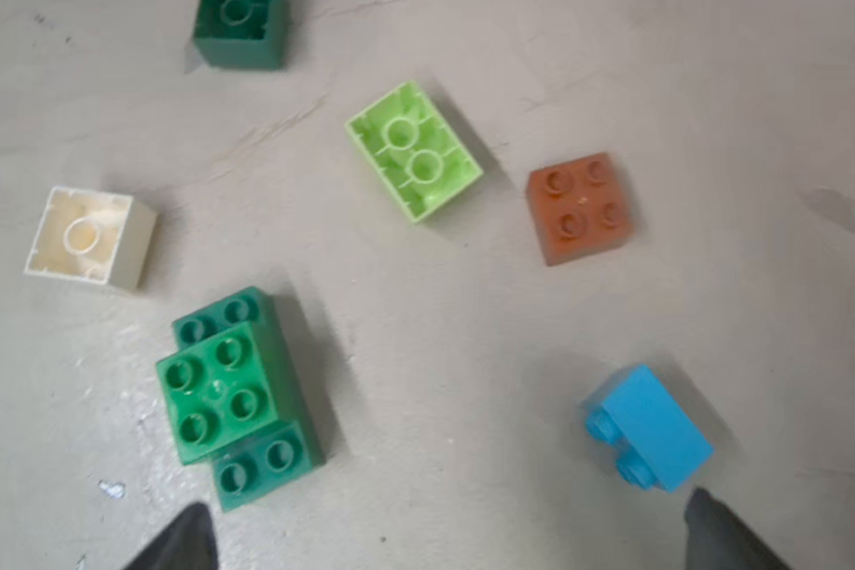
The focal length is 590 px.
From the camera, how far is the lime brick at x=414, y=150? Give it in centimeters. 22.6 cm
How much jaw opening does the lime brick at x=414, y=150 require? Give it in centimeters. 4.6 cm
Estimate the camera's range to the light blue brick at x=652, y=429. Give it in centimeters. 18.2 cm
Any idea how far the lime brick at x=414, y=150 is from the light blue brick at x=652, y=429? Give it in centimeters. 12.3 cm
